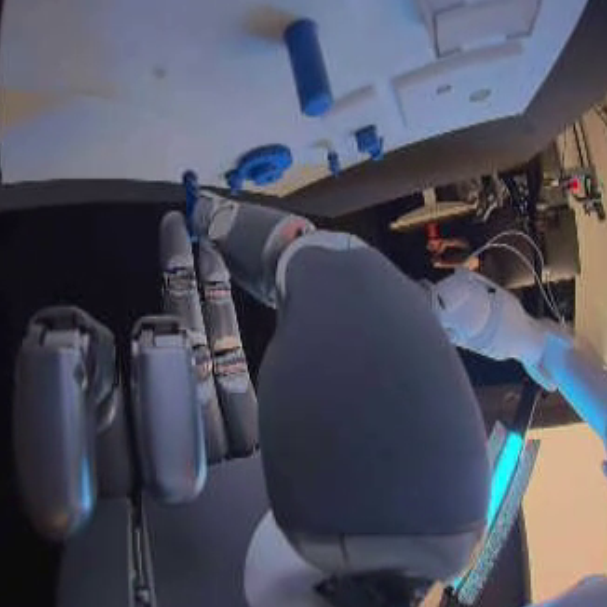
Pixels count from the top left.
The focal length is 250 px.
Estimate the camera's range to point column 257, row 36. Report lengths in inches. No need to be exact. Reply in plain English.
Along the camera's viewing axis, point column 257, row 36 is 4 inches out.

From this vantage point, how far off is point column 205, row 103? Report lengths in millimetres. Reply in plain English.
Point column 205, row 103 appears at a camera distance of 139 millimetres.

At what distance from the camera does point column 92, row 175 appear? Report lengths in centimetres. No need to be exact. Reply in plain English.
Point column 92, row 175 lies at roughly 16 centimetres from the camera.

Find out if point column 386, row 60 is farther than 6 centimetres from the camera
Yes

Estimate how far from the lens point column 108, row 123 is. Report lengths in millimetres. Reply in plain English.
From where the picture was taken, point column 108, row 123 is about 113 millimetres away.

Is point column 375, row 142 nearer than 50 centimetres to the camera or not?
Yes

